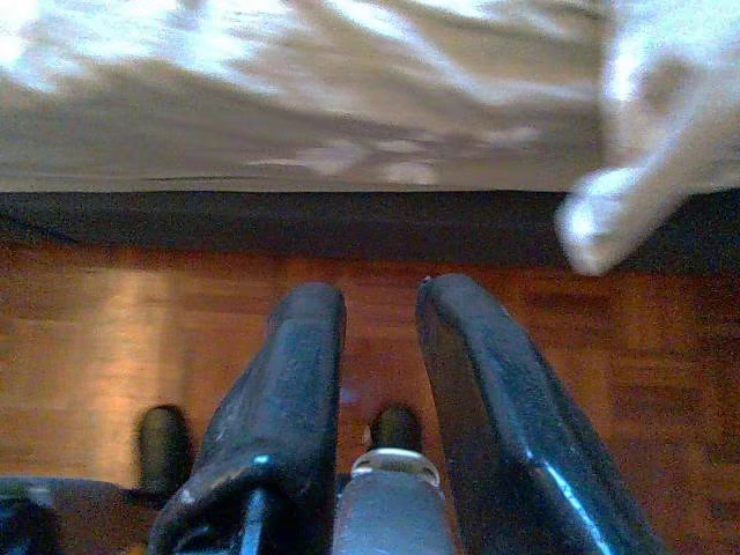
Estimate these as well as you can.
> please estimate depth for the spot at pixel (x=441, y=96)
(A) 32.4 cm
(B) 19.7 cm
A
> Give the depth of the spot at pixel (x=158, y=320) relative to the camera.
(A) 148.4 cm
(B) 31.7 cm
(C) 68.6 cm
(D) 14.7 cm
C
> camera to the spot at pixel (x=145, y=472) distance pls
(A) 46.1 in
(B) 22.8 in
B
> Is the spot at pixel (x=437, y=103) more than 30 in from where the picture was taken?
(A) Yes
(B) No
B
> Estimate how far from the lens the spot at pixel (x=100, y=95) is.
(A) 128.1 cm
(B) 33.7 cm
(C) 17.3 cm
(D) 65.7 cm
B
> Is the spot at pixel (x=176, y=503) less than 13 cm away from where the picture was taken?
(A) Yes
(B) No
A
